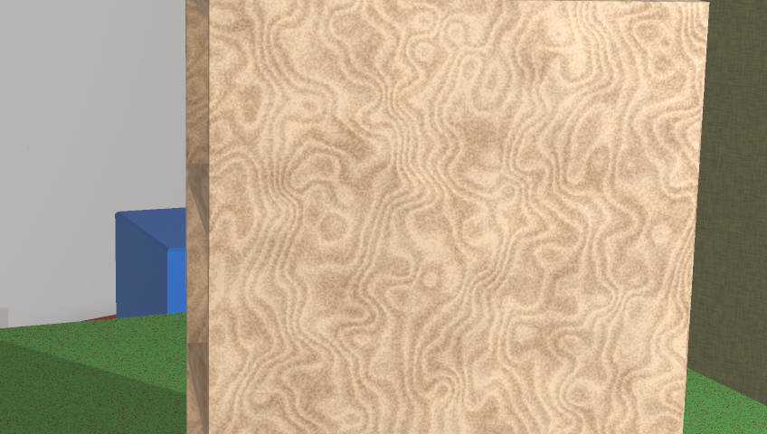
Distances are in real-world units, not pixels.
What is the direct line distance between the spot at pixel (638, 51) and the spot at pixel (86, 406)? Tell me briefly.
Looks like 76.3 cm.
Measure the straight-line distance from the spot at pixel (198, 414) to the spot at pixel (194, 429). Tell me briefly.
Best guess: 1.2 cm.
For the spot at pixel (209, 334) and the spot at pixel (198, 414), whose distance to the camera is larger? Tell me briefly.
I think the spot at pixel (198, 414).
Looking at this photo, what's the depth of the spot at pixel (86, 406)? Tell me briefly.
157.8 cm, roughly.
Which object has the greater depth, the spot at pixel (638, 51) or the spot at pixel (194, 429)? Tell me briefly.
The more distant is the spot at pixel (194, 429).
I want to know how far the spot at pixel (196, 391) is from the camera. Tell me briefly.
115.6 cm from the camera.
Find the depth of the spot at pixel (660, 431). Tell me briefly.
109.0 cm, roughly.
